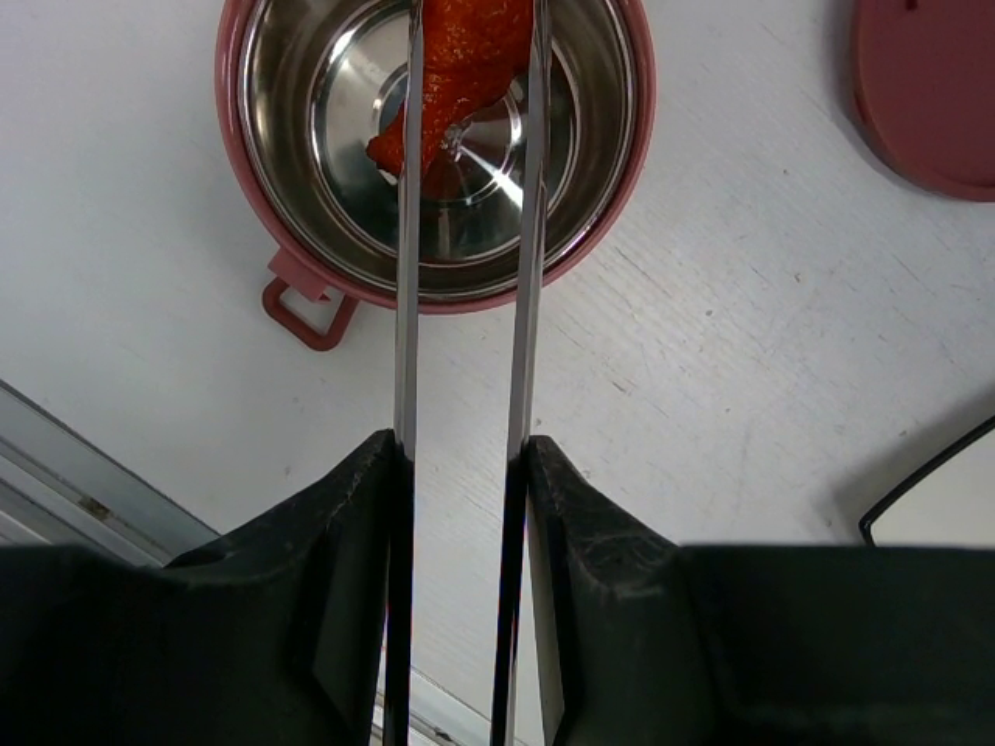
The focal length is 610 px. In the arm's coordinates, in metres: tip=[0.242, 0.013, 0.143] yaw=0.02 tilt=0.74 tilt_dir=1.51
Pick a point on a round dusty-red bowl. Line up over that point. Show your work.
Round dusty-red bowl: pixel (467, 299)
Going straight down, the gripper lands at: (456, 372)
Gap right in the picture: about 0.003 m
Gap up in the picture: about 0.035 m
Picture right, in the arm's axes = (cos(yaw), sin(yaw)) = (cos(0.02), sin(0.02)) = (1.000, 0.020)
Picture up, in the arm's axes = (-sin(yaw), cos(yaw)) = (-0.020, 1.000)
Move = gap right * picture right + gap up * picture up = 0.003 * (1.000, 0.020) + 0.035 * (-0.020, 1.000) = (0.002, 0.035) m
New position = tip + move = (0.242, 0.013) + (0.002, 0.035) = (0.244, 0.048) m
Distance to move = sqrt(0.002^2 + 0.035^2) = 0.035 m
Lined up to begin with (within 0.02 m)? 0.035 >= 0.02, so no
